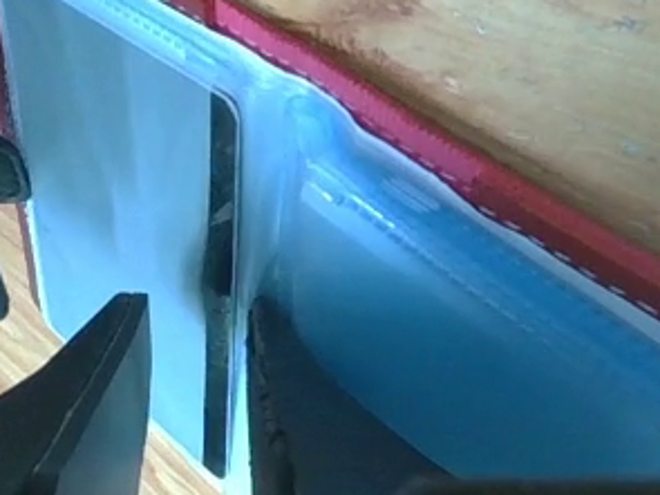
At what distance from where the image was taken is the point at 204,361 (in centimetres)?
16.1

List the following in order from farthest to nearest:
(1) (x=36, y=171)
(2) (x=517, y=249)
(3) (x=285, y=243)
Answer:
1. (1) (x=36, y=171)
2. (3) (x=285, y=243)
3. (2) (x=517, y=249)

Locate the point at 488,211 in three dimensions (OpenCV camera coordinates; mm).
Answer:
(17, -4, 104)

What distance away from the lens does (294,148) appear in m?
0.118

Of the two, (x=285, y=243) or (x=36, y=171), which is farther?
(x=36, y=171)

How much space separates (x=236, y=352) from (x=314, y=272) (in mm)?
32

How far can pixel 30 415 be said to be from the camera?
0.305 ft

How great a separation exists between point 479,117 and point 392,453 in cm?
3.8

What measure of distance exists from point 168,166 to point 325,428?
6.1 cm

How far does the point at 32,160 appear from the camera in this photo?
17.4 centimetres

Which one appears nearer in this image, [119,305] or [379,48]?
[379,48]

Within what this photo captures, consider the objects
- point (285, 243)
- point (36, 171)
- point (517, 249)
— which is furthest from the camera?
point (36, 171)

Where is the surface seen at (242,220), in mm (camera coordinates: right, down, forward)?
(-12, -4, 133)

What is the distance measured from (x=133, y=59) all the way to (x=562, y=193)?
0.065m

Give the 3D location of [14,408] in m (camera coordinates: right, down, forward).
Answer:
(-0.032, 0.016, 0.095)

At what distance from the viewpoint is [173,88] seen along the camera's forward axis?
131 millimetres

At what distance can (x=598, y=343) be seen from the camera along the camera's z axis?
99 millimetres

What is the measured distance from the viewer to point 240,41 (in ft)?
0.398

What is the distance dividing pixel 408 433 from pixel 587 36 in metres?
0.057

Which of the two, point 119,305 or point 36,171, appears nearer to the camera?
point 119,305

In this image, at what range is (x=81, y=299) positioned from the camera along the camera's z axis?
0.188 metres

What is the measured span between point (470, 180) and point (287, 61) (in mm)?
28

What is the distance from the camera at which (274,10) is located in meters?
0.119
